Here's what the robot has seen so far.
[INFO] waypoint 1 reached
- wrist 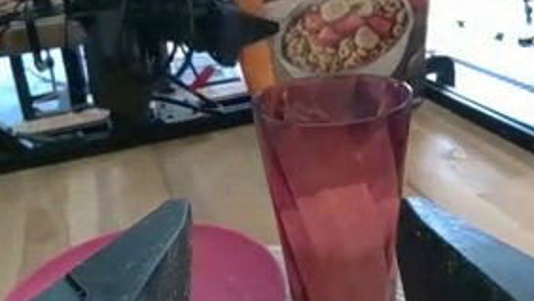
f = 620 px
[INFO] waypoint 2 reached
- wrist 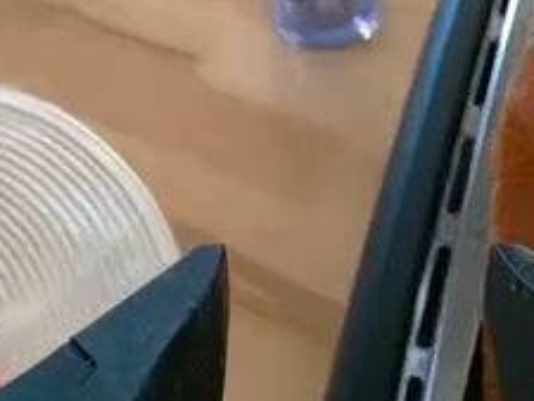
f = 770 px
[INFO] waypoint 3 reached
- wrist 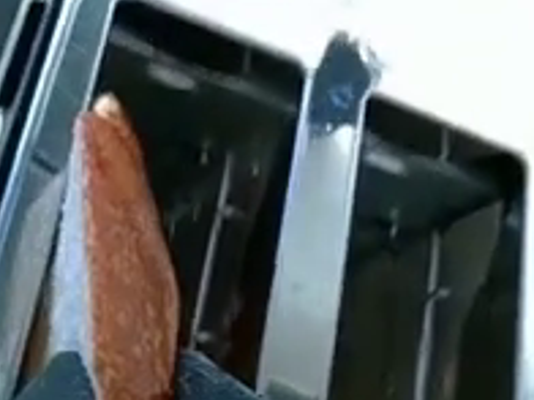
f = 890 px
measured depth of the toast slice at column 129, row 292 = 10cm
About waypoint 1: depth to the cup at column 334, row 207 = 34cm
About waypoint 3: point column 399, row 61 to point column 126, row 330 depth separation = 7cm
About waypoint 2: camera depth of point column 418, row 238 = 14cm
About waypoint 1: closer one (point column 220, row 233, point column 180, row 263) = point column 180, row 263
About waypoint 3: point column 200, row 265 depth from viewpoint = 15cm
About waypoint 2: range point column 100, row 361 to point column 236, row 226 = 27cm
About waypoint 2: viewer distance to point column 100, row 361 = 7cm
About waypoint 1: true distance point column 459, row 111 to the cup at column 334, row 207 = 46cm
